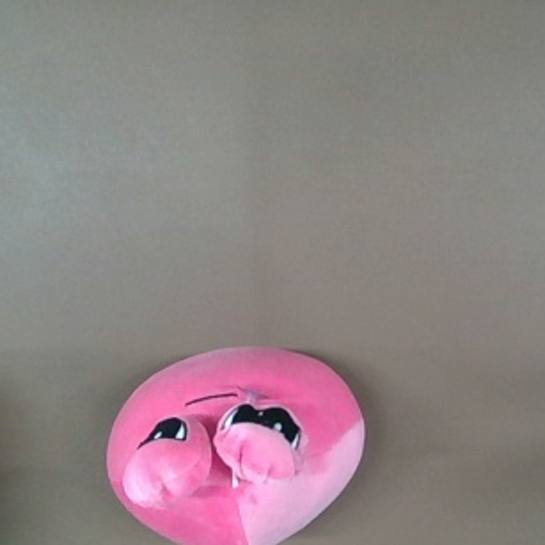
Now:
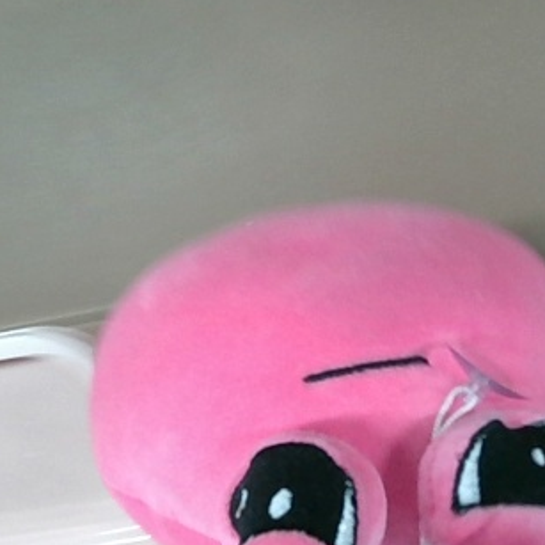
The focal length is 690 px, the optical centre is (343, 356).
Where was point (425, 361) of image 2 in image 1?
moved
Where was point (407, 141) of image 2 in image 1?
[116, 256]
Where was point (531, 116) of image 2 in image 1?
[215, 253]
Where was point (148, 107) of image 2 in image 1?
out of view
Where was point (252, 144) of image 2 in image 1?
out of view
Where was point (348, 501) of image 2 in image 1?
moved
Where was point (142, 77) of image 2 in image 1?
out of view
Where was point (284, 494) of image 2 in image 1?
moved
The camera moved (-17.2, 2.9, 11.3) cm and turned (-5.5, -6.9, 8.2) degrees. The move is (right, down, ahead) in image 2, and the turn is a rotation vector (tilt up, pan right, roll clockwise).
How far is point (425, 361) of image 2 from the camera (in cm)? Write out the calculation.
Match in image 1: it moved, so can't triangulate
Depth by eye ≈ 21.2 cm
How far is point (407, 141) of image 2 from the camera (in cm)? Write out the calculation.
Match in image 1: (116, 256)
Lens distortion: small
Without the rotation = (116, 256) rotated by (5.5, 6.9, -8.2) degrees = (186, 219)
Shift in x = 186 − 407 = -221 px
Pixels from centre = 186 − 343 = -157 px
Depth = (focal length × move right − pixels from centre × move ahead) / shift = (690 × (-17.2) − (-157) × 11.3) / (-221) = (-11868 − (-1774.1)) / (-221) = -10093.9 / (-221) = 45.7 cm
